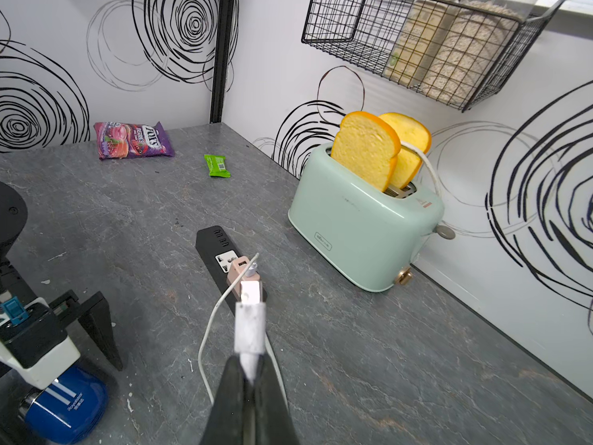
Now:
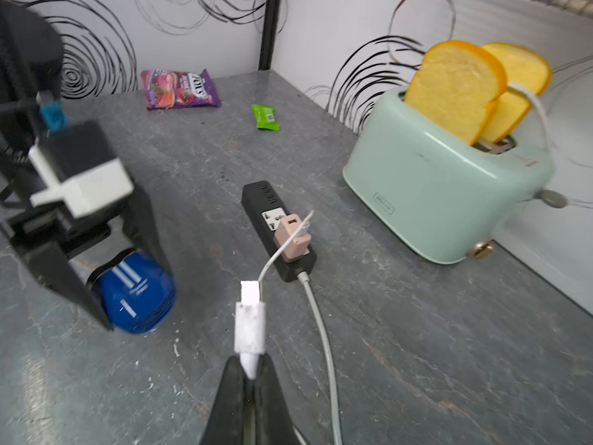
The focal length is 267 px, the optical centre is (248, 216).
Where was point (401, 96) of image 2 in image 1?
[328, 151]
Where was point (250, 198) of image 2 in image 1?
[204, 242]
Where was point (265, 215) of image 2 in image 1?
[218, 258]
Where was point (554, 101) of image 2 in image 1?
[440, 155]
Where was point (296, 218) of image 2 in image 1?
[246, 260]
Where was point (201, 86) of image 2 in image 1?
[155, 137]
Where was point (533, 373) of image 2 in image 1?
[454, 382]
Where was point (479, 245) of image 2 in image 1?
[401, 273]
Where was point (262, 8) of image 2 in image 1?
[211, 71]
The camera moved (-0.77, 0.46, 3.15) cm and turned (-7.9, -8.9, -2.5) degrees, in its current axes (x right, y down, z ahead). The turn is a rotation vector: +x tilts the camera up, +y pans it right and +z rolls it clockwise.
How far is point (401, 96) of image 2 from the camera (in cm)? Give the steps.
Match in image 1: (328, 151)
Lens distortion: small, but non-square pixels can throw off triangulation
Depth by eye ≈ 39.6 cm
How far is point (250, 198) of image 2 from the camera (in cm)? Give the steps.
Match in image 1: (204, 242)
Lens distortion: small
Without the rotation = (204, 242) rotated by (7.9, 8.9, 2.5) degrees = (246, 204)
Parallax in y = 204 − 198 = 6 px, too small to triangulate
Depth by eye ≈ 41.7 cm
